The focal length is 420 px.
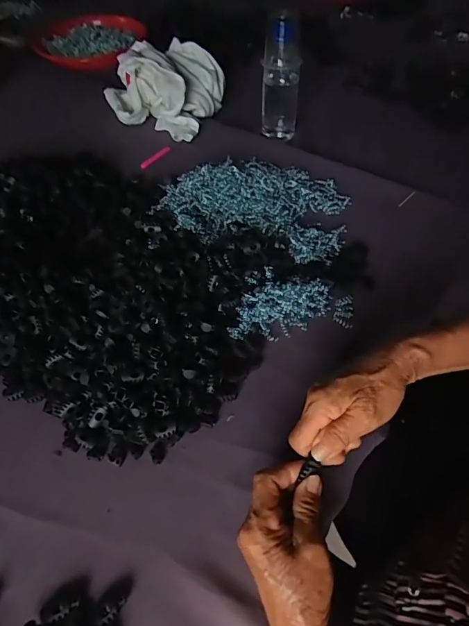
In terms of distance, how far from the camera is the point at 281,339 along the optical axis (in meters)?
0.468

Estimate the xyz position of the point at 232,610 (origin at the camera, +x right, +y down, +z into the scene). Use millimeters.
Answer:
(-2, 226, 319)

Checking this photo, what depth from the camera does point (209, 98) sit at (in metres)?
0.750

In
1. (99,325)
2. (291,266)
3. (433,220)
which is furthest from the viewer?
(433,220)

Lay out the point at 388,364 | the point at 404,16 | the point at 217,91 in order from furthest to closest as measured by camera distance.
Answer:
the point at 404,16 → the point at 217,91 → the point at 388,364

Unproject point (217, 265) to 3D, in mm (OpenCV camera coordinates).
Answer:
(-20, -56, 493)

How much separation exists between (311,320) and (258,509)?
233 millimetres

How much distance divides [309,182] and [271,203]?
85 millimetres

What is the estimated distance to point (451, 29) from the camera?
0.996 meters

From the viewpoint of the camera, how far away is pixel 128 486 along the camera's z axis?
0.375 metres

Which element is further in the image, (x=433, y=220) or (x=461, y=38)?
(x=461, y=38)

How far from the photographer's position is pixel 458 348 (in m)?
0.348

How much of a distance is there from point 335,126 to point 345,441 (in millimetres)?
622

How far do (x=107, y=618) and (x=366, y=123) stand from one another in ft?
2.621

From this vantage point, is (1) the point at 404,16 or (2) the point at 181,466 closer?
(2) the point at 181,466

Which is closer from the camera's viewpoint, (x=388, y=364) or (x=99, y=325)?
(x=388, y=364)

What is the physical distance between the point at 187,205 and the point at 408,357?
36.7 centimetres

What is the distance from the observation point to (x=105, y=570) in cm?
33.6

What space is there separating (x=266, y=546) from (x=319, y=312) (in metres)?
0.267

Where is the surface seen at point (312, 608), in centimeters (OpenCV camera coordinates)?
(5.1, 19.5, 27.6)

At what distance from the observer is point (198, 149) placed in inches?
27.35

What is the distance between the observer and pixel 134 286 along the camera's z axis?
45.8 cm

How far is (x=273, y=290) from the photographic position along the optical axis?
0.486m
